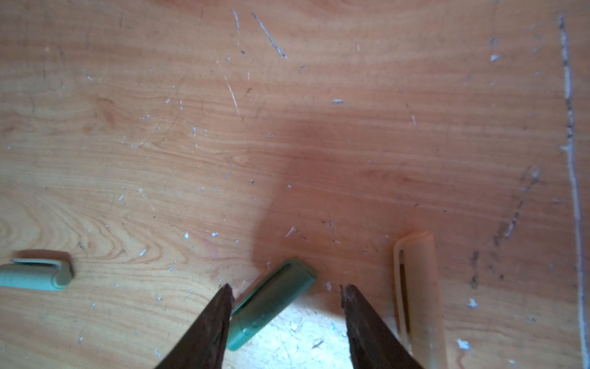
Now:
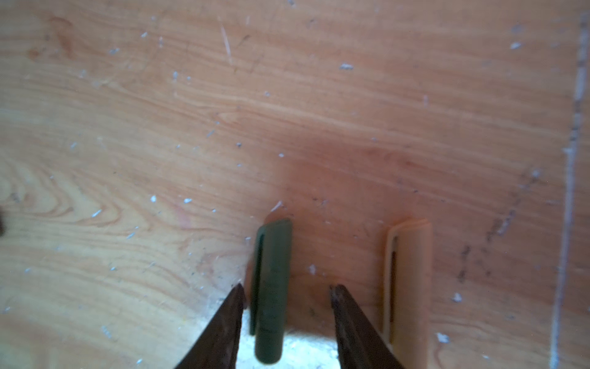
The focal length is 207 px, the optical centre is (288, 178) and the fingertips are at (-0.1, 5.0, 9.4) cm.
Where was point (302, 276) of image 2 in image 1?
[320, 293]
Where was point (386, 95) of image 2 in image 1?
[377, 121]
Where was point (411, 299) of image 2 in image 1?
[423, 309]
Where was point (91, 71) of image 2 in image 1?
[130, 136]
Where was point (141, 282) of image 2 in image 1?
[183, 309]
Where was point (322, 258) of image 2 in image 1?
[336, 275]
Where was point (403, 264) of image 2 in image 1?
[411, 276]
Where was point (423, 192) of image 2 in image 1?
[424, 205]
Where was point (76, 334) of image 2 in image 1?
[135, 358]
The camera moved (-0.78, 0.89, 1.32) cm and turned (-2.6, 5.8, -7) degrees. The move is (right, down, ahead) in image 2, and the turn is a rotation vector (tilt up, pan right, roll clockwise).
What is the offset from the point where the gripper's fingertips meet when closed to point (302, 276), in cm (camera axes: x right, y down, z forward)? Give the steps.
Match in image 1: (320, 293)
Lens distortion: small
With the camera's turn undone = (320, 293) rotated by (2.6, -5.8, 7) degrees = (285, 282)
Disparity in x = 285 - 302 = -17 px
Pixels from centre = 285 - 288 = -3 px
Depth = (focal length * move right - pixels from centre * move ahead) / disparity = (207 * (-0.78) - (-3) * 1.32) / (-17) = (-161.46 - (-3.96)) / (-17) = -157.5 / (-17) = 9.3 cm
Right of the camera: about 0.6 cm
Down from the camera: about 4.1 cm
From the fingertips = (right, down, depth) - fingertips = (0.6, 4.1, 9.3) - (-0.1, 5.0, 9.4) = (0.7, -0.9, -0.1) cm
Between the fingers? yes
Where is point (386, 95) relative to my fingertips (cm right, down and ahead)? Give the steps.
Match in image 1: (377, 121)
Lens distortion: small
With the camera's turn undone = (377, 121) rotated by (2.6, -5.8, 7) degrees = (361, 123)
Disparity in y = 123 - 95 = 28 px
Pixels from centre = 123 - 178 = -55 px
Depth = (focal length * move down - pixels from centre * move ahead) / disparity = (207 * 0.89 - (-55) * 1.32) / 28 = (184.23 - (-72.6)) / 28 = 256.83 / 28 = 9.2 cm
Right of the camera: about 4.4 cm
Down from the camera: about -3.4 cm
From the fingertips = (right, down, depth) - fingertips = (4.4, -3.4, 9.2) - (-0.1, 5.0, 9.4) = (4.5, -8.4, -0.2) cm
Between the fingers? no
